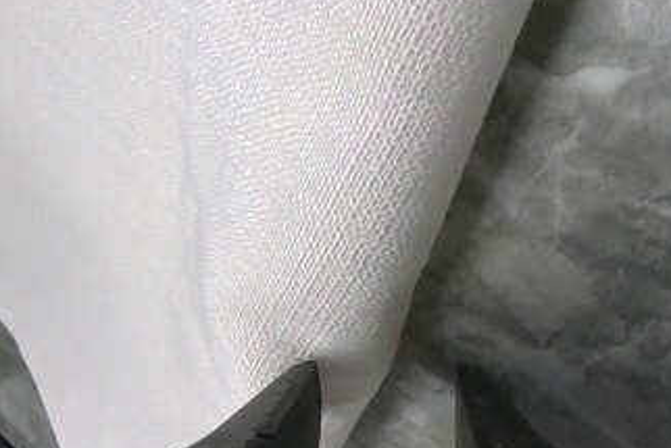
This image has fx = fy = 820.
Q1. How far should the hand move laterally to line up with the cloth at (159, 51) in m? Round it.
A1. Left 0.04 metres.

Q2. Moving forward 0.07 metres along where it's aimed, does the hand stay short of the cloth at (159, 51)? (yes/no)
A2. No.

